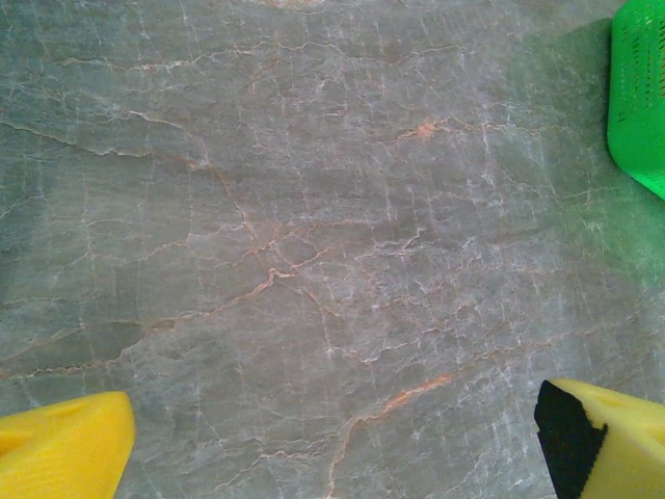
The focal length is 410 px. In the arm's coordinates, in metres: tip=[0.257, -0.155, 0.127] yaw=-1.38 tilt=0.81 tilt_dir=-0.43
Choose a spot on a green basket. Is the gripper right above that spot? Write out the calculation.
Green basket: at (638, 94)
Going straight down, the gripper lands at: (207, 362)
Error right in the image ≈ 0.367 m
Error up in the image ≈ 0.219 m
Image right, in the arm's axes = (cos(yaw), sin(yaw)) = (cos(-1.38), sin(-1.38)) = (0.190, -0.982)
Image up, in the arm's axes = (-sin(yaw), cos(yaw)) = (0.982, 0.190)
Move = error right × image right + error up × image up = 0.367 × (0.190, -0.982) + 0.219 × (0.982, 0.190) = (0.285, -0.319) m
Target = tip + move = (0.257, -0.155) + (0.285, -0.319) = (0.542, -0.474) m
Distance to move = √(0.285² + (-0.319)²) = 0.428 m
Lined up (within 0.02 m)? 0.428 ≥ 0.02, so no
